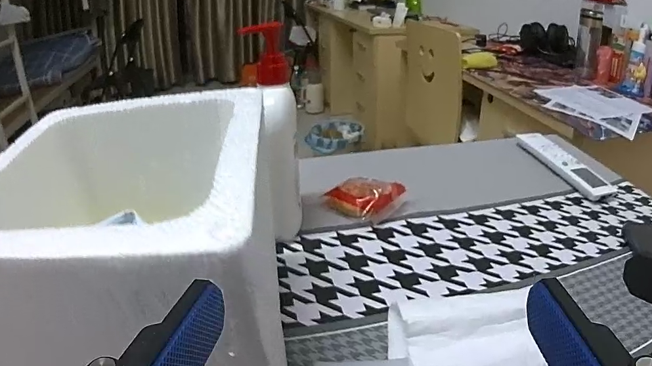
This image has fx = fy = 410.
<question>For the big white foam box at (48, 290), the stationary target, which direction must the red snack packet be moved horizontally in the image?</question>
<answer>Left.</answer>
<question>In the image, to move the big white foam box at (48, 290) to the red snack packet, is the direction down or up?</question>
<answer>Up.</answer>
<question>Look at the red snack packet. Is the big white foam box at (48, 290) farther from the camera than that, or closer?</question>
<answer>Closer.</answer>
